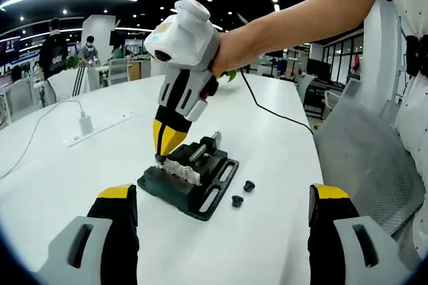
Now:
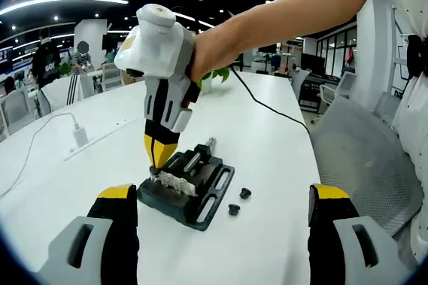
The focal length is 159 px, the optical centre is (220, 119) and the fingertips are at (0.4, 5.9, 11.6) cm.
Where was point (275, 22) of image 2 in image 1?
[291, 27]
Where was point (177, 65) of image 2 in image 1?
[204, 55]
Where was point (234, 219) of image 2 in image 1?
[237, 211]
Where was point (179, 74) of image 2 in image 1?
[204, 64]
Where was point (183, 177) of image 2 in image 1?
[188, 165]
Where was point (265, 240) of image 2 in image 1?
[267, 233]
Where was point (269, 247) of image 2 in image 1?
[271, 240]
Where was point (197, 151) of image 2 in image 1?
[203, 143]
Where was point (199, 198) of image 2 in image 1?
[203, 188]
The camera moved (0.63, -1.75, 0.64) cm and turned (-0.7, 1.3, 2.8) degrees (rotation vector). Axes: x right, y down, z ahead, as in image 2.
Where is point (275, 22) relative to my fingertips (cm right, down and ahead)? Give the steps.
In image 1: (291, 27)
Lens distortion: too large to triangulate
Depth by eye ≈ 15.9 cm
Right of the camera ≈ 6.7 cm
Down from the camera ≈ -11.8 cm
From the fingertips = (right, down, depth) - fingertips = (6.7, -11.8, 15.9) - (0.4, 5.9, 11.6) = (6.3, -17.7, 4.3) cm
Between the fingers? no
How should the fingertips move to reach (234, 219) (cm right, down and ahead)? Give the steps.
In image 1: (237, 211)
Lens distortion: too large to triangulate
Depth by eye ≈ 20.8 cm
Right of the camera ≈ 2.2 cm
Down from the camera ≈ 15.4 cm
From the fingertips = (right, down, depth) - fingertips = (2.2, 15.4, 20.8) - (0.4, 5.9, 11.6) = (1.8, 9.5, 9.2) cm
Between the fingers? no
